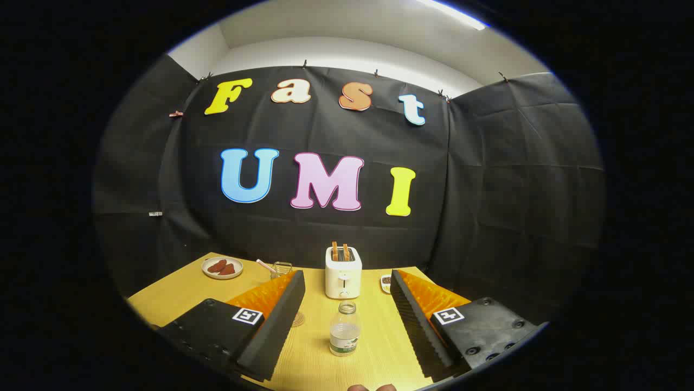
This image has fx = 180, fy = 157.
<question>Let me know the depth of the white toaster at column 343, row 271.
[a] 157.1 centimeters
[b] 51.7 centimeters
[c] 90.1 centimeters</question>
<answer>b</answer>
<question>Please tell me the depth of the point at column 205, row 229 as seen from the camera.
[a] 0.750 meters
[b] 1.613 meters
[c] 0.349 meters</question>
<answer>a</answer>
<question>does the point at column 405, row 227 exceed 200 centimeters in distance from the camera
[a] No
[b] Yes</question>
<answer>a</answer>
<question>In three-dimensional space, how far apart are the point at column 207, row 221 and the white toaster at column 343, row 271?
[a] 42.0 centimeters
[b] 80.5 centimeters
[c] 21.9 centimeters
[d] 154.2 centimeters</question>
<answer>b</answer>
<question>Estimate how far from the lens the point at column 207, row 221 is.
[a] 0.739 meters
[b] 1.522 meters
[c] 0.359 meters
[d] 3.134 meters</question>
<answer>a</answer>
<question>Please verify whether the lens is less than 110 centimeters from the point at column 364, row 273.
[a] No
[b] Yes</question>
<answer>b</answer>
